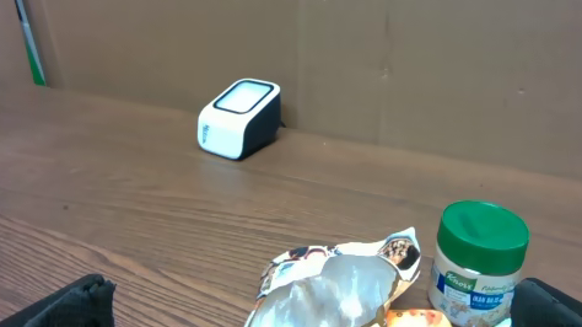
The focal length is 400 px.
Is the silver pouch at (338, 301) further away from the camera than the scanner at (241, 119)?
No.
What is the depth value of the jar at (481, 256), in m? Number only.
0.277
closer to camera: the surface at (34, 89) or the surface at (337, 108)?
surface at (337, 108)
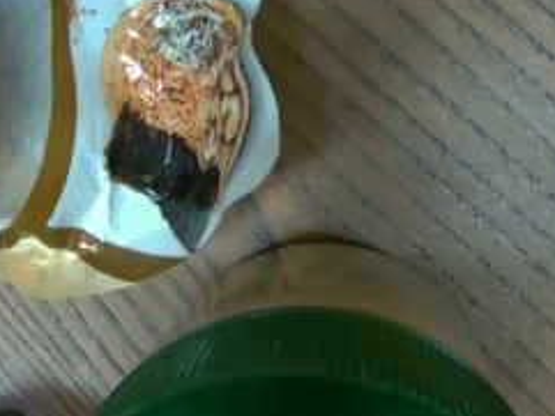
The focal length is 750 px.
Is the surface at (477, 203) further away from the camera than the surface at (100, 159)?
Yes.
What is the depth value of the surface at (116, 79), in m? Number only.
0.132
closer to camera: the surface at (127, 407) or the surface at (314, 40)?
surface at (127, 407)
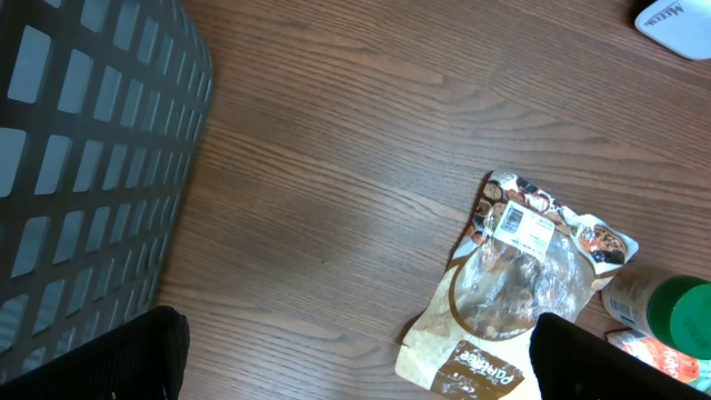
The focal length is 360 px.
Is the surface at (586, 349) further away from the camera than the pouch at (522, 279)?
No.
What is the depth value of the white barcode label at (522, 223), in m? Number only.
0.347
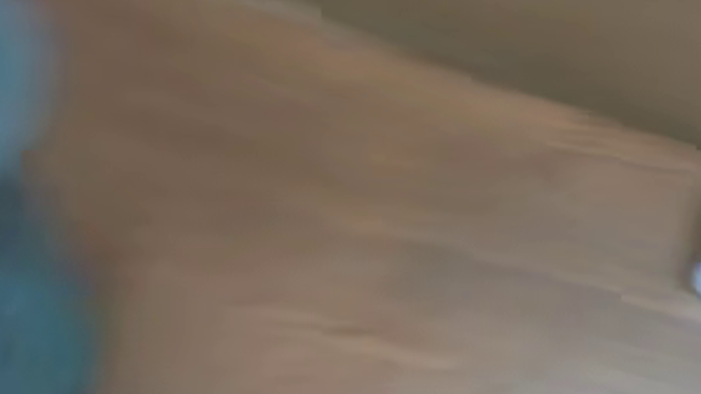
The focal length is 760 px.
What is the depth value of the surface at (434, 167), in m? Number only.
0.626
